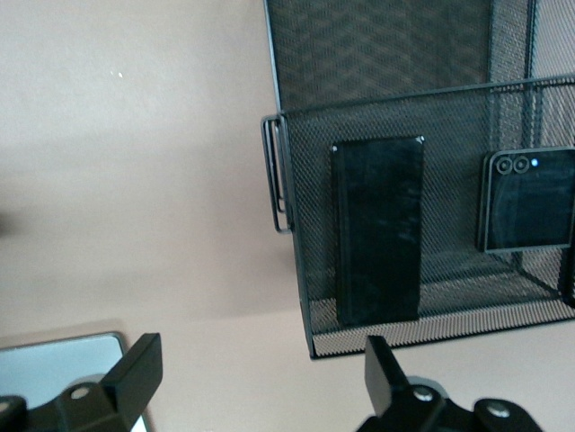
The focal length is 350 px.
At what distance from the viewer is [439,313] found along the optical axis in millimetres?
313

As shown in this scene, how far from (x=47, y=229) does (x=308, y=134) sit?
1.100 ft

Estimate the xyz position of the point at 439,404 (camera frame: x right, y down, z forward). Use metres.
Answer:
(0.044, 0.055, 0.101)

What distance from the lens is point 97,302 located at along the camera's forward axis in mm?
426

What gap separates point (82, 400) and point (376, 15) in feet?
1.321

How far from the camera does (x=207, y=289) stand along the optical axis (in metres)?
0.430

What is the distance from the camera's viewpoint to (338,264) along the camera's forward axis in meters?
0.284

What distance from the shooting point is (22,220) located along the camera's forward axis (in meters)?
0.395

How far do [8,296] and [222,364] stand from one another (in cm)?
27.2

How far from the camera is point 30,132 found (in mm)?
373

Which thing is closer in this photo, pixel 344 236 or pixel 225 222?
pixel 344 236

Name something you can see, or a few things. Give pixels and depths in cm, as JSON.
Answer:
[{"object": "squarish black folded phone", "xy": [532, 201], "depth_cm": 27.4}]

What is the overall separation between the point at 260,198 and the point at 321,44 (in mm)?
179

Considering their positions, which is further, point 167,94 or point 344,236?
point 167,94

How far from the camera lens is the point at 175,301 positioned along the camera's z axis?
1.417 ft

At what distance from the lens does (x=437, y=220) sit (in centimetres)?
29.0

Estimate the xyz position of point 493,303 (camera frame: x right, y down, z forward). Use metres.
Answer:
(0.188, 0.080, 0.319)

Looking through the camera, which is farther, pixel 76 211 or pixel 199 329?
pixel 199 329
